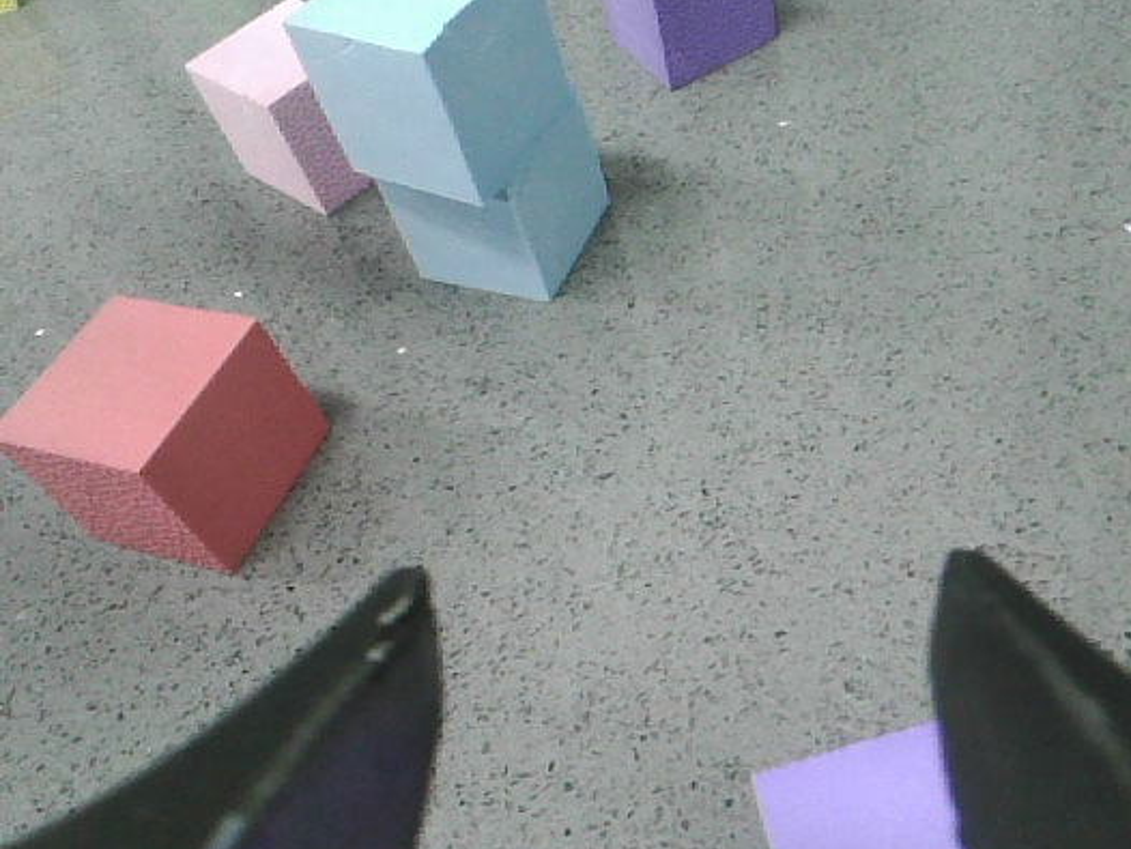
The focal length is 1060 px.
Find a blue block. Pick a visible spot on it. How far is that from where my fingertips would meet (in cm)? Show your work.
Where the fingertips would meet: pixel (708, 639), depth: about 11.7 cm
Blue block: pixel (426, 50), depth: about 31.5 cm
Forward = object depth - fingertip depth = 31.5 - 11.7 = 19.8 cm
Right of the fingertips: about -7.8 cm
Down from the fingertips: about -12.0 cm
Distance = sqrt(forward^2 + right^2 + down^2) = sqrt(19.8^2 + (-7.8)^2 + (-12.0)^2) = 24.4 cm
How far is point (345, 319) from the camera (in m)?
0.424
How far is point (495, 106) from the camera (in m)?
0.351
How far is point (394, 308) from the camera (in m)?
0.423
